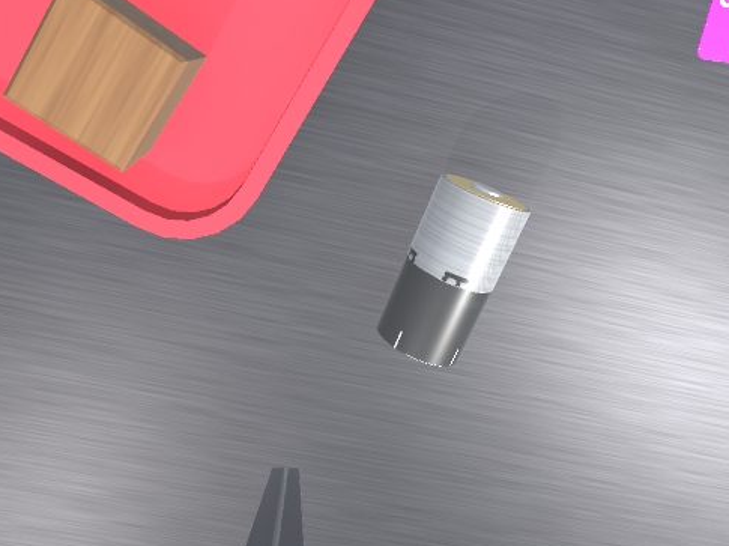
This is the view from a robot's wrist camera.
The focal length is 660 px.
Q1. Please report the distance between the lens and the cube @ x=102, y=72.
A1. 18.4 centimeters

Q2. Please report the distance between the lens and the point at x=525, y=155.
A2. 24.4 centimeters

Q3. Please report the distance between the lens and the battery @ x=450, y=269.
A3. 22.2 centimeters

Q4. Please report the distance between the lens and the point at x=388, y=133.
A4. 23.7 centimeters

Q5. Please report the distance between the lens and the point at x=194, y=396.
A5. 26.8 centimeters

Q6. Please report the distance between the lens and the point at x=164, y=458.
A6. 27.7 centimeters

